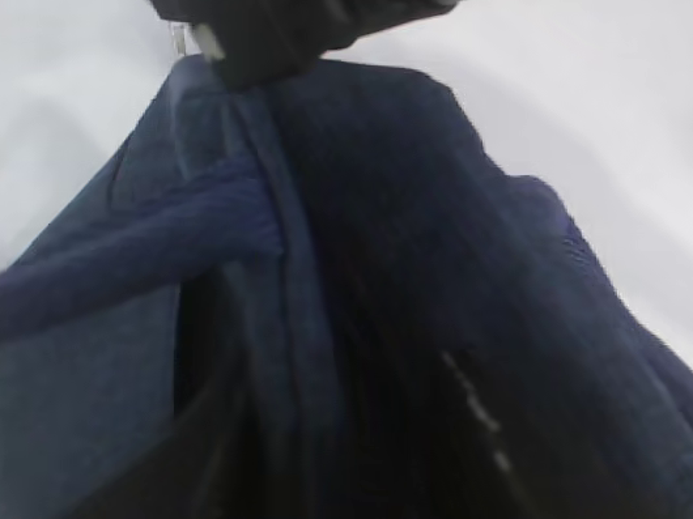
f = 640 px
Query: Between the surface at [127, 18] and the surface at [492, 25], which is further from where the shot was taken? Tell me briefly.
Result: The surface at [492, 25] is the more distant one.
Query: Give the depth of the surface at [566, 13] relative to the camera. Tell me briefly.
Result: That's 44.5 centimetres.
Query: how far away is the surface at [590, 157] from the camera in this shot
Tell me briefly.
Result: Looks like 39.4 centimetres.
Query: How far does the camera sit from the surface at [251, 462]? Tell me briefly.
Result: 9.6 centimetres from the camera.
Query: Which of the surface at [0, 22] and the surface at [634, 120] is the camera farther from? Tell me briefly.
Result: The surface at [634, 120] is deeper.
